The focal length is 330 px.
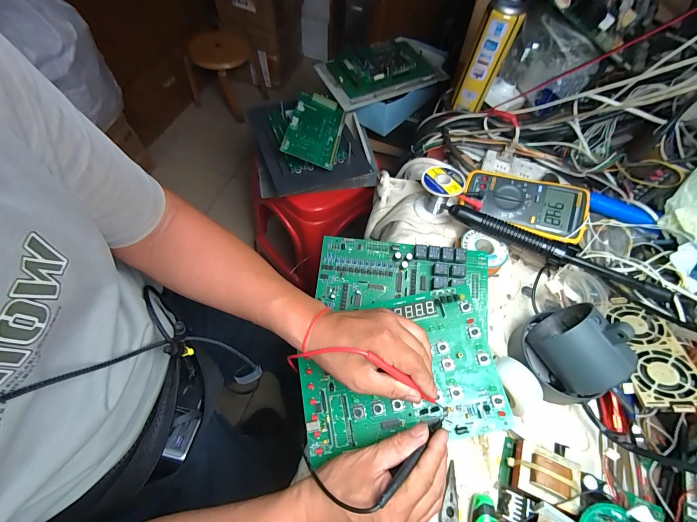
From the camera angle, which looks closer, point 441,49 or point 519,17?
point 519,17

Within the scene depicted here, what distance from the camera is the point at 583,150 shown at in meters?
0.563

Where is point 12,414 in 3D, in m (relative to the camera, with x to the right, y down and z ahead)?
(-0.238, 0.109, 0.231)

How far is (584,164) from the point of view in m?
0.568

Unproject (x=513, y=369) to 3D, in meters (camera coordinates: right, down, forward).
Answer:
(0.189, 0.125, 0.374)

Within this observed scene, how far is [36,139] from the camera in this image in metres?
0.214

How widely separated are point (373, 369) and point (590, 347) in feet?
0.773

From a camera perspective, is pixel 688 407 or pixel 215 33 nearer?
pixel 688 407

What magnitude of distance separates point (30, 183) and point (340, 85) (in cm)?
77.4

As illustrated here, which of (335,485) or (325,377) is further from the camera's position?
(325,377)

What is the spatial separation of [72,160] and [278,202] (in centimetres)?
60.1

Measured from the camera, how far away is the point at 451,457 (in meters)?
0.367

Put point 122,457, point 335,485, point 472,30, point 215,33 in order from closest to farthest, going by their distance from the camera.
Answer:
point 335,485 < point 122,457 < point 472,30 < point 215,33

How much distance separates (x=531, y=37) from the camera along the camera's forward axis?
63.1 centimetres

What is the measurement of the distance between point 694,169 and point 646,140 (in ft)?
0.485

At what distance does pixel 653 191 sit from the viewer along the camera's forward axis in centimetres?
54.6

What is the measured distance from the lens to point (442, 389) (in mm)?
358

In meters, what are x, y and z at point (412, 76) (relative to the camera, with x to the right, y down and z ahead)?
(0.164, -0.476, 0.838)

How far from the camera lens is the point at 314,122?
0.758 meters

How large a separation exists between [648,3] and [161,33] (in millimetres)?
1450

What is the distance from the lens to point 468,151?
2.038 ft

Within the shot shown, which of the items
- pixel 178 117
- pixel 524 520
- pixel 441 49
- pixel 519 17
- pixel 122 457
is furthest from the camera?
pixel 178 117

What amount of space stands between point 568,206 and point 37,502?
0.702 m
